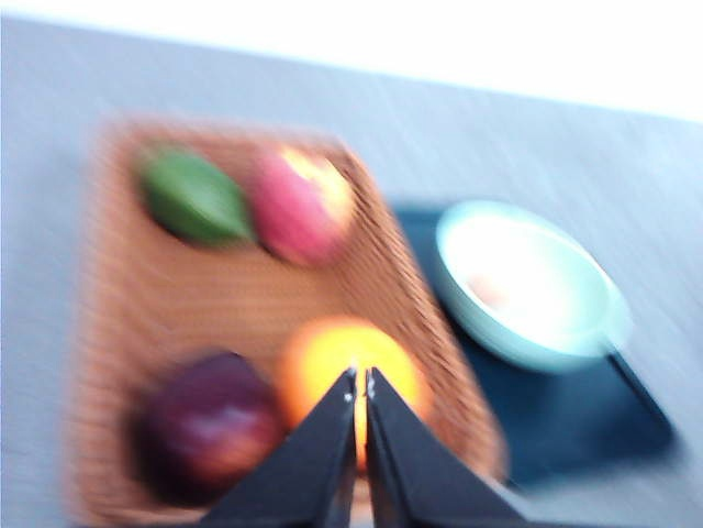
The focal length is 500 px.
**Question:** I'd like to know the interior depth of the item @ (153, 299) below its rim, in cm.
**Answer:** 6 centimeters

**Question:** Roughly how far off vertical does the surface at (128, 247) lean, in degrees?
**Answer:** 23°

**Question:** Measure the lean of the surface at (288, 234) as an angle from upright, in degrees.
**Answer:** 7°

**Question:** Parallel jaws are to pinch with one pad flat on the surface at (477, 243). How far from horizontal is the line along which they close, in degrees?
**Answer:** 33°

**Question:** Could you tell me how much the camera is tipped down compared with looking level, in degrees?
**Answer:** 42°

